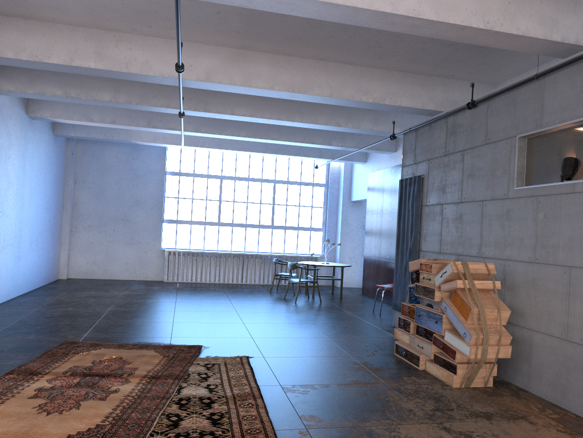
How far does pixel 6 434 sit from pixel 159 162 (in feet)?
35.9

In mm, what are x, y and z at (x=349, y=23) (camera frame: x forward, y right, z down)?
(4665, 334, -1906)

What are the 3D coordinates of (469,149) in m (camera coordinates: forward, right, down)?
(6.59, 2.04, -1.05)

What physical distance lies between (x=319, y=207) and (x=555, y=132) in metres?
10.0

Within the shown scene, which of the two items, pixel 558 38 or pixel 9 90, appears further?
pixel 9 90

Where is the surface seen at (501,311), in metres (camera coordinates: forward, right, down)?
(5.20, 1.94, 0.84)

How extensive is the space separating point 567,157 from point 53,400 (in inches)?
202

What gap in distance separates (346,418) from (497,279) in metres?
2.69

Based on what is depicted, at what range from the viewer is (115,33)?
6.50 metres

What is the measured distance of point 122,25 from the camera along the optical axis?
20.6ft

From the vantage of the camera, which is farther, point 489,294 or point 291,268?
point 291,268

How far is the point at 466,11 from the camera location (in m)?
4.57

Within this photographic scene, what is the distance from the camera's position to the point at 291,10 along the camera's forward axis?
4.45m

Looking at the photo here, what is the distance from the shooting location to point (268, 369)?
5539mm

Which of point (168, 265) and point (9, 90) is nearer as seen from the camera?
point (9, 90)

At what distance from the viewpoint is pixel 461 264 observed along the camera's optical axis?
5376 millimetres

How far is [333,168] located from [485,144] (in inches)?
348

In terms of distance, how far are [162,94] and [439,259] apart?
5.30 m

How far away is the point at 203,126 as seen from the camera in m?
10.5

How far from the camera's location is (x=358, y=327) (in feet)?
27.5

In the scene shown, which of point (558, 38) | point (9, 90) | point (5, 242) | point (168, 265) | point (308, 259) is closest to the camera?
point (558, 38)

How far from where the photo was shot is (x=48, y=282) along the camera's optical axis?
11867 millimetres

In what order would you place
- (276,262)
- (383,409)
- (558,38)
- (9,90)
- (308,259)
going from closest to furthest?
(383,409), (558,38), (9,90), (276,262), (308,259)
